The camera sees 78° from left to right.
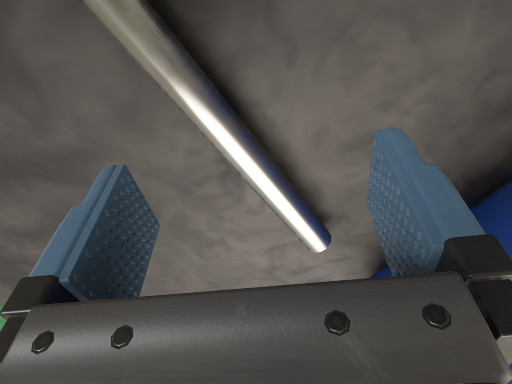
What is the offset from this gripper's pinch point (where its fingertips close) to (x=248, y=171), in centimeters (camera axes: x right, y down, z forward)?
(-0.3, -0.9, 5.4)

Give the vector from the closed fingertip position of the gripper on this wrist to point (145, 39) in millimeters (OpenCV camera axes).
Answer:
(-46, -61, 2)

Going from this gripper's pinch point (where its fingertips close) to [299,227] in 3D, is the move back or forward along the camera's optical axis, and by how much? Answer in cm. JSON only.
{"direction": "forward", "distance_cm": 9.2}

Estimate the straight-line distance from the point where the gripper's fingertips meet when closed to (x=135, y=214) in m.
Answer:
0.05

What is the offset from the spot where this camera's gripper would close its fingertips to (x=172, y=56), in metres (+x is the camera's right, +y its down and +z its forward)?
(-0.036, -0.057, 0.010)

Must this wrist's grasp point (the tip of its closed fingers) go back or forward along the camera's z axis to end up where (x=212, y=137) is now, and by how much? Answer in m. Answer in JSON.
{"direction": "forward", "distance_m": 0.038}

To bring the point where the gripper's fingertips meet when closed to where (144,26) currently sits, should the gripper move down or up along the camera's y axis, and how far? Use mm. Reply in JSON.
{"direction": "up", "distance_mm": 66}

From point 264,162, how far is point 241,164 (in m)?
0.01

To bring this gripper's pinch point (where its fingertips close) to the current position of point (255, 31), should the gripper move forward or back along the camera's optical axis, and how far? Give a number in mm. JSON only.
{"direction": "forward", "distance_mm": 24}

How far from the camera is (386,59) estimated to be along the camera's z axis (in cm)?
16.5

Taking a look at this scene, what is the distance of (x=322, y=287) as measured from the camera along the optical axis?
65mm

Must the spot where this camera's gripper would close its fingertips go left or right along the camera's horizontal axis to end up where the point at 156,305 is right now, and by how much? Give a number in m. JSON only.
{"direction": "left", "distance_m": 0.020}

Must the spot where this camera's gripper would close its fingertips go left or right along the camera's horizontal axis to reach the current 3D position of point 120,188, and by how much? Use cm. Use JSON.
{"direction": "left", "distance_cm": 4.9}

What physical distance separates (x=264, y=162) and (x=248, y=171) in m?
0.01

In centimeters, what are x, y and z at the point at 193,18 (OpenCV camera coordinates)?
(-3.0, -8.4, 15.2)

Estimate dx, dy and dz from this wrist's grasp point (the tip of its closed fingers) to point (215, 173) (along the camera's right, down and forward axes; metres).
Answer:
(-0.027, -0.010, 0.088)

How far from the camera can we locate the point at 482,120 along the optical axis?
0.621 ft

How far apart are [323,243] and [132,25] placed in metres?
0.18

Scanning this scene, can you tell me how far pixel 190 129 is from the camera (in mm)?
195

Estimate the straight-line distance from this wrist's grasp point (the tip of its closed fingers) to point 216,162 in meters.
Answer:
0.09
